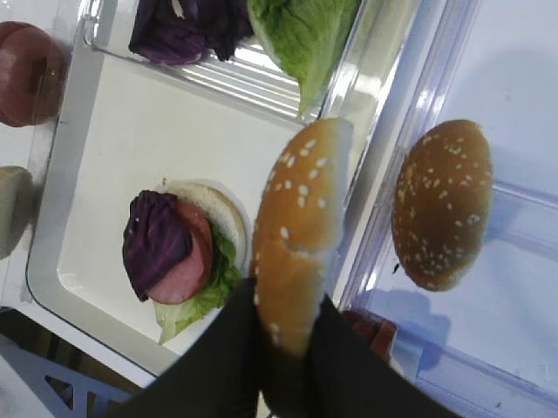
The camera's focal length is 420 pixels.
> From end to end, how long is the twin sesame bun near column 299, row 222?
about 2 in
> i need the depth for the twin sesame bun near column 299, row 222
about 4 in
